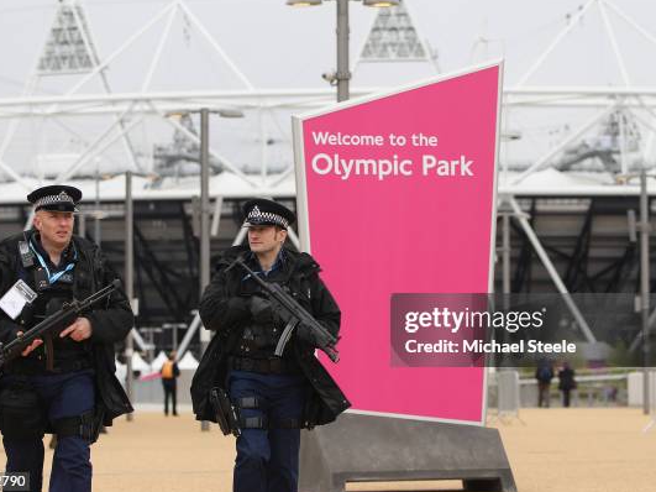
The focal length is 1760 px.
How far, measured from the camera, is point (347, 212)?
13.8 meters

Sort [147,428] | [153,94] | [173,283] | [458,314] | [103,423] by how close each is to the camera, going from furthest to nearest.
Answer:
[173,283] → [153,94] → [147,428] → [458,314] → [103,423]

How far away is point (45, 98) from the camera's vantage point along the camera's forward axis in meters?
67.6

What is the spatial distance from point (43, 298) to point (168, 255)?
6752 centimetres

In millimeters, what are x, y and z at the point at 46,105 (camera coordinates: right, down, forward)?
(-11504, -5727, 71902)

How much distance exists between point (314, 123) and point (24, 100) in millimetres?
55927

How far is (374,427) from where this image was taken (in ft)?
45.2

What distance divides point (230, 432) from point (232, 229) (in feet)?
213

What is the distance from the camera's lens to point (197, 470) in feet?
59.3

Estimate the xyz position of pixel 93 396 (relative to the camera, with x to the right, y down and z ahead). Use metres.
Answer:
(-1.11, 0.71, 8.31)

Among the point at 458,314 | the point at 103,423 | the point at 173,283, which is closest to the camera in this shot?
the point at 103,423

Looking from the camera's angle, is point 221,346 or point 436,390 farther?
point 436,390

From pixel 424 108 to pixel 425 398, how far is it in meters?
2.30

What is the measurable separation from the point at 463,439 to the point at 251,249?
17.7ft

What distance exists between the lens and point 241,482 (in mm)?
8702

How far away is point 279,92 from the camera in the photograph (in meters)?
67.1

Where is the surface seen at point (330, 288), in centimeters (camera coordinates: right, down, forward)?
(2, 33, 1362)

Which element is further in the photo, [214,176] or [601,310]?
[214,176]

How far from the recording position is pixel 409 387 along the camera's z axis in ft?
45.1

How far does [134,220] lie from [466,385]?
2286 inches

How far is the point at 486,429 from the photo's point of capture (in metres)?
14.1

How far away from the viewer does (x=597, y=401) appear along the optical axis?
53.2 metres

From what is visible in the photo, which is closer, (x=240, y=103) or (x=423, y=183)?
(x=423, y=183)
